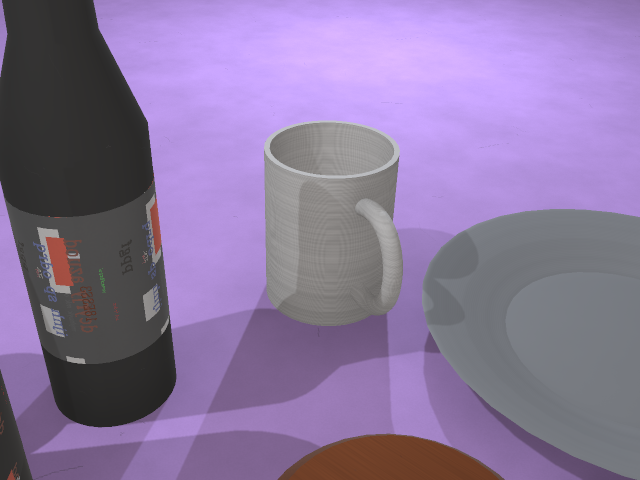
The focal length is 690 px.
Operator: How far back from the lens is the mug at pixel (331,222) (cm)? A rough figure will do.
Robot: 36
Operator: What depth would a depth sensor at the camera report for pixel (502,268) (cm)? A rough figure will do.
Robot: 43
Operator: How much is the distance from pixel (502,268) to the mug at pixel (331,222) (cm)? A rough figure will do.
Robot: 13
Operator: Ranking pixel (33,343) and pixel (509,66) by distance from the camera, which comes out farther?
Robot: pixel (509,66)
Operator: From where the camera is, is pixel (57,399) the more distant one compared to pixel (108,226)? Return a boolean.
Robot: True
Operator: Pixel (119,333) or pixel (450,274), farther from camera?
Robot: pixel (450,274)
